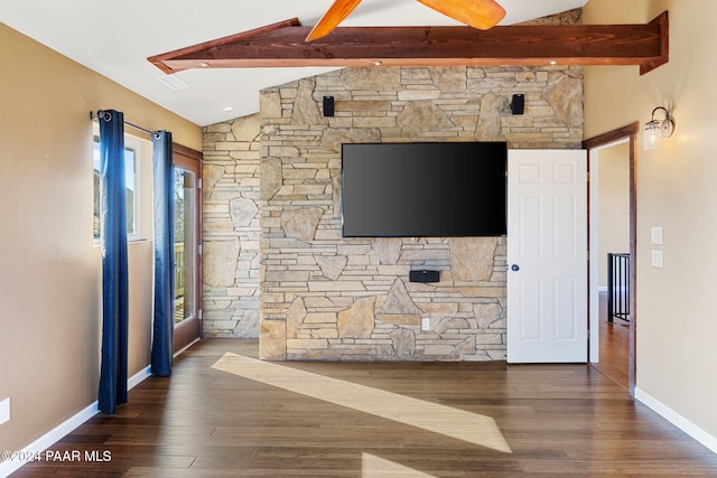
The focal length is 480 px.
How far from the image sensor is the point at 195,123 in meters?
5.39

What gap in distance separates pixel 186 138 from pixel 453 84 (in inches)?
112

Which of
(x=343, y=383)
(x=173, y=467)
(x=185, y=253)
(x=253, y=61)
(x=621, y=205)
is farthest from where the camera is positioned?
(x=621, y=205)

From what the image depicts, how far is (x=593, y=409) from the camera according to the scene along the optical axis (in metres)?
3.48

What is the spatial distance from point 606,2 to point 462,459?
392cm

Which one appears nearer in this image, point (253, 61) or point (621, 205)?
point (253, 61)

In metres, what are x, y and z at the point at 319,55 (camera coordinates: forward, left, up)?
(3.34, 0.27, 1.28)

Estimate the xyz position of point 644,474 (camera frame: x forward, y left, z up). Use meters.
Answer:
(2.59, -1.55, -1.27)

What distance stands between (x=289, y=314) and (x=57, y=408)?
2.11m

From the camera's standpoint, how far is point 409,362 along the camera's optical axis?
15.3 feet

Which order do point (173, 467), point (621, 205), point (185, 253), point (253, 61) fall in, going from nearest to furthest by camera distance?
point (173, 467) < point (253, 61) < point (185, 253) < point (621, 205)

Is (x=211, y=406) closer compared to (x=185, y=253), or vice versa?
(x=211, y=406)

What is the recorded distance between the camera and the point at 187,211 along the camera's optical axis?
17.7ft

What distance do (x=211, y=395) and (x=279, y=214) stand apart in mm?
1797

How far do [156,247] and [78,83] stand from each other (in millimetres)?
1499

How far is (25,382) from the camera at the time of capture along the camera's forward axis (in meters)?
2.77

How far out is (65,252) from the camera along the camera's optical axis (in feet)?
10.2

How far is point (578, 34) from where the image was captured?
3379 mm

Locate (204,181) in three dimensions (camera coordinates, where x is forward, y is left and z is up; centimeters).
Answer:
(559, 180, 67)

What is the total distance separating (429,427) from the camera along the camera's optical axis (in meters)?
3.17

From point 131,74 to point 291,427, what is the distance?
2851 mm

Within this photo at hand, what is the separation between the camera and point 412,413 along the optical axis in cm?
339

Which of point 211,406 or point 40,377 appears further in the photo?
point 211,406
